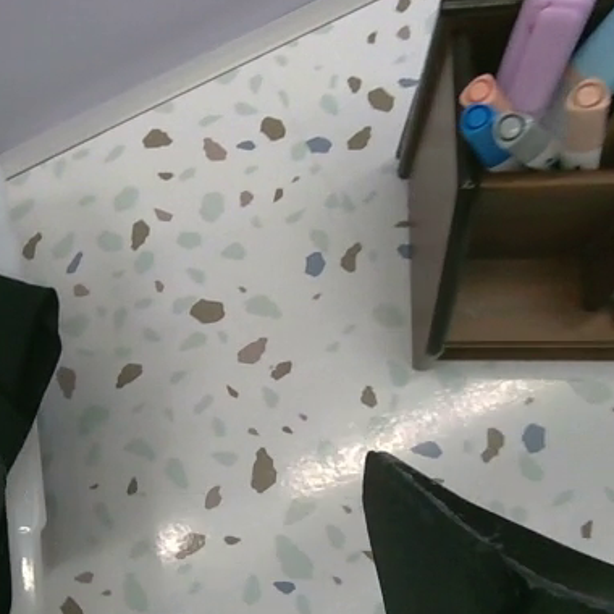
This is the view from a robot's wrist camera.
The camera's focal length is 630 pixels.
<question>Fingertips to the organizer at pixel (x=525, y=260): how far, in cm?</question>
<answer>25.0 centimetres</answer>
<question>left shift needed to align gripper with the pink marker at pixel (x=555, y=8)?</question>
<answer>no</answer>
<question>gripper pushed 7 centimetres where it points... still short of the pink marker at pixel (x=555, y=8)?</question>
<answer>yes</answer>
